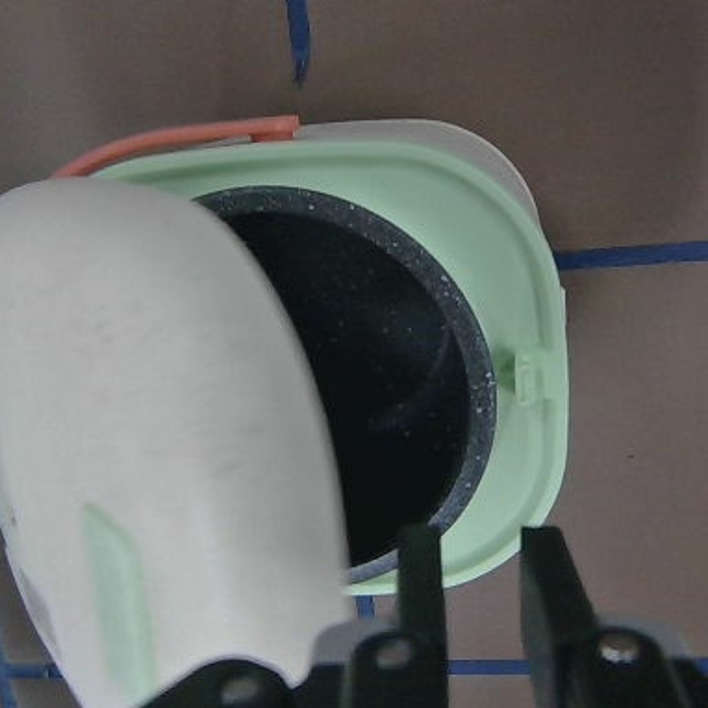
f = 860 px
- does the dark inner pot at [377, 382] fall within 92 millimetres of gripper tips
True or false?
- false
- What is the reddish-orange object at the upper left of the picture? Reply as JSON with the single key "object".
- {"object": "carrying handle"}
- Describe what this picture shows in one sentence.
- A gripper's dark fingers are near a white and light green rice cooker with its lid open, showing a dark speckled inner pot, on a brown surface marked with blue tape.
